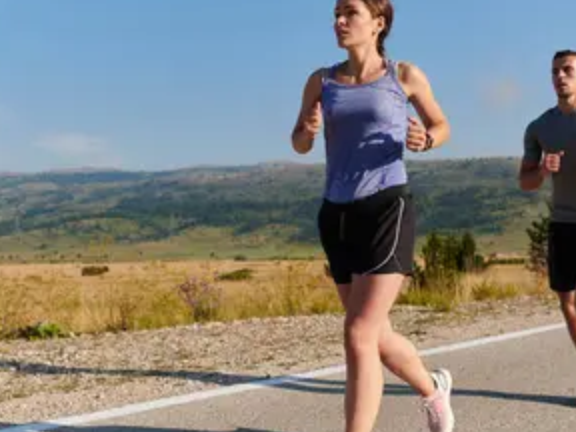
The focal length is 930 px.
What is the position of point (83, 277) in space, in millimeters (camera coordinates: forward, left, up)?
(38726, 8607, -2565)

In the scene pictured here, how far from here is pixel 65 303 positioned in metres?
12.9

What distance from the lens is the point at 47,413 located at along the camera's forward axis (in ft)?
17.7

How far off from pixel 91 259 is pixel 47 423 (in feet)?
215

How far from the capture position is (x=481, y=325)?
1006cm

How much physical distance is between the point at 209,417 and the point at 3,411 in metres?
1.24

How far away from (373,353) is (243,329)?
6.13 meters

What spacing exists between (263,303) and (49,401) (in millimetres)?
7479

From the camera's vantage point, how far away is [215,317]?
38.5ft

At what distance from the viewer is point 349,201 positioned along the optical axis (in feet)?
13.1

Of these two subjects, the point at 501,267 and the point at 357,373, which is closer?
the point at 357,373

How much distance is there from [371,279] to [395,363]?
1.81ft

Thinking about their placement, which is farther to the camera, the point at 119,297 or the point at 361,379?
the point at 119,297

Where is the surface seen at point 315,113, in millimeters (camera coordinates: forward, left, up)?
(4111, -118, 452)

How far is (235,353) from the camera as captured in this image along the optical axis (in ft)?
26.6

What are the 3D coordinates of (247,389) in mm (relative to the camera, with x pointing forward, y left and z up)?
(6236, 277, -1167)

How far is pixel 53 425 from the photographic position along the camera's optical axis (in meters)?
5.06

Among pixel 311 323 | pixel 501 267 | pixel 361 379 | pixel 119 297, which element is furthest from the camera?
pixel 501 267

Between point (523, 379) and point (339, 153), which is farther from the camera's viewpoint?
point (523, 379)

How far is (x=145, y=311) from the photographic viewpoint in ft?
39.2

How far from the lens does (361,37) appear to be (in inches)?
157

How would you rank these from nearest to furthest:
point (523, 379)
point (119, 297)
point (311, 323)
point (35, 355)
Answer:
point (523, 379) → point (35, 355) → point (311, 323) → point (119, 297)

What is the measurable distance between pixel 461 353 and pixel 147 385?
9.65 ft
